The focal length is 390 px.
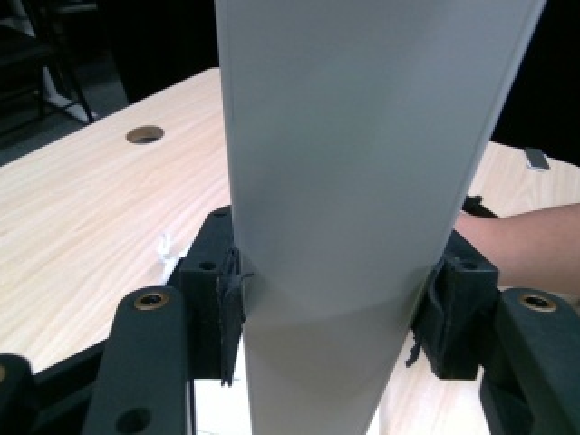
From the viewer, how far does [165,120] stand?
55.2 centimetres

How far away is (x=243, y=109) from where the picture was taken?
0.212 ft

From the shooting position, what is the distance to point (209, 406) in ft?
0.853

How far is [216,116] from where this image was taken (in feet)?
1.850

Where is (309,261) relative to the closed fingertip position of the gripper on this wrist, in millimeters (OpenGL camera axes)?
(-5, -2, 32)

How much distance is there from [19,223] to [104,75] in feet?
6.659

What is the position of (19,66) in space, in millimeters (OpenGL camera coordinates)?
(-882, 493, -1267)

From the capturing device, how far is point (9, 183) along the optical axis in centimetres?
43.5

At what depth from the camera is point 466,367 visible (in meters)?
0.081

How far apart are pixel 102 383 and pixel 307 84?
52 mm

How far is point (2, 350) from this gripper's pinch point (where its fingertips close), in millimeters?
293

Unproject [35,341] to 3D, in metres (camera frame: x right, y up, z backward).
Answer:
(-0.191, -0.093, -0.292)

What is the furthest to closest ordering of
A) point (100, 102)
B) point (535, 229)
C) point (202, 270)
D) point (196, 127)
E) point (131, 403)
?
point (100, 102), point (196, 127), point (535, 229), point (202, 270), point (131, 403)

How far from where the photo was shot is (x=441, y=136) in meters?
0.064

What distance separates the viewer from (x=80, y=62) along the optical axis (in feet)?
7.280

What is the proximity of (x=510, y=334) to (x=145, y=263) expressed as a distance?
332 mm

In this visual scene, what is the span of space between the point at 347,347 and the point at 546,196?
1.457ft

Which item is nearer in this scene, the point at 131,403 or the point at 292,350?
the point at 131,403

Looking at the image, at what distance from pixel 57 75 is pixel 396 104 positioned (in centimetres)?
207.8

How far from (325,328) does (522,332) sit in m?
0.043

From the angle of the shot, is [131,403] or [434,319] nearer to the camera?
[131,403]

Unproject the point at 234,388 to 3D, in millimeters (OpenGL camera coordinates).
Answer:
(-38, -118, -269)

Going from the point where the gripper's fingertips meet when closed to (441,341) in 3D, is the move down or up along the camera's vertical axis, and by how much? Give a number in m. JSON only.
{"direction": "down", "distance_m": 0.018}

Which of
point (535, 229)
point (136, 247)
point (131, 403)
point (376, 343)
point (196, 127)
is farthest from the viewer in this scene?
point (196, 127)

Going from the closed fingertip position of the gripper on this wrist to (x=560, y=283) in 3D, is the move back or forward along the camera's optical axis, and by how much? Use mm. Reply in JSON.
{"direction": "forward", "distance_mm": 139}

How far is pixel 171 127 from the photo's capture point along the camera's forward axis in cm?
53.7

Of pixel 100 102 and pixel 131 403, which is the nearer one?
pixel 131 403
